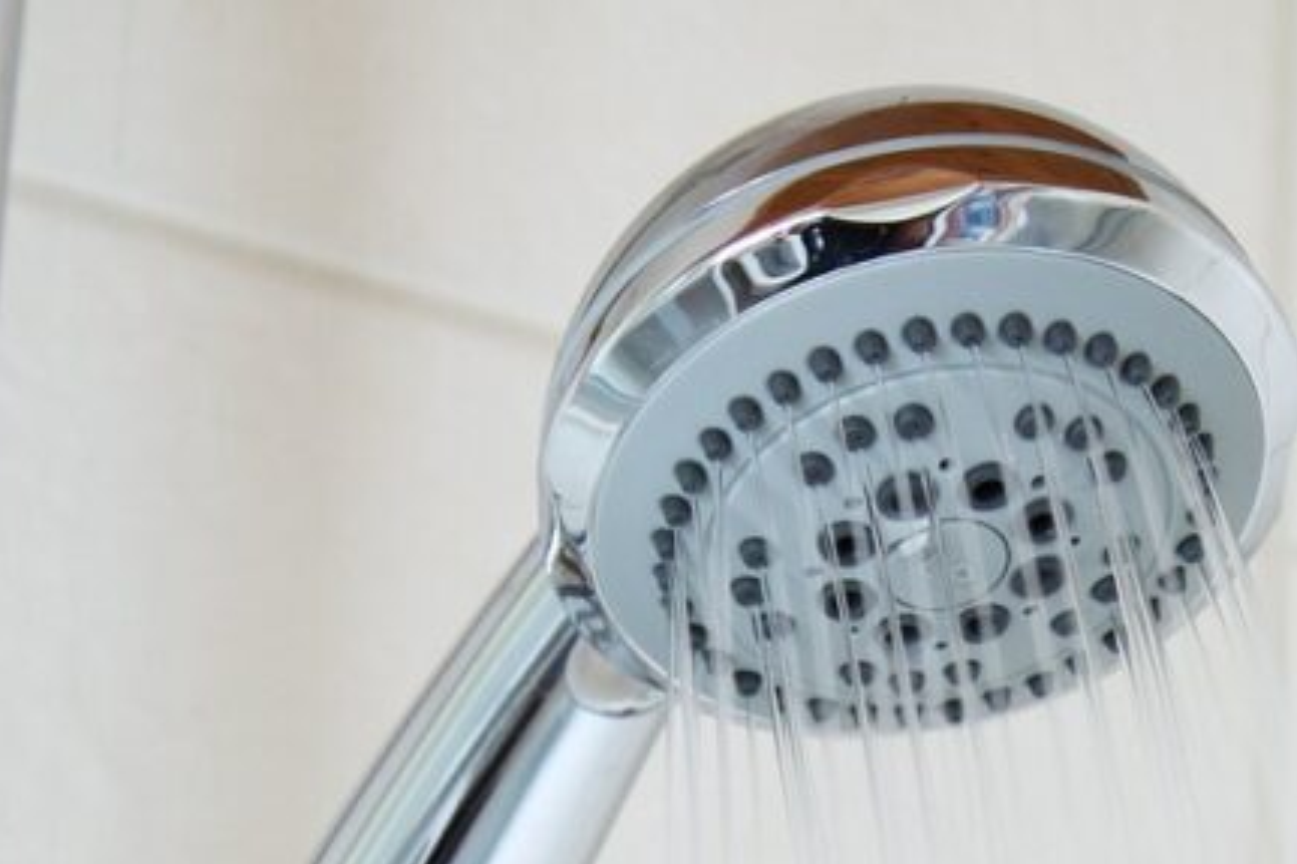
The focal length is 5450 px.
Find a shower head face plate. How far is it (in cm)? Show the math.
Pixel: (913, 413)
Endpoints: (552, 492), (1286, 329)
Apparent size = √((1286 - 552)² + (492 - 329)²) = 752 px
True size ≈ 8.5 cm
Depth = focal length × true size / apparent size = 5450 × 8.5 / 752 = 61.6 cm
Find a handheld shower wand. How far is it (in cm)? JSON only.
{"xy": [732, 525], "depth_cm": 62.3}
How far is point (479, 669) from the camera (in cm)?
66.2
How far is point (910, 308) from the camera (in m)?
0.601
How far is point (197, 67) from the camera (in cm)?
89.6
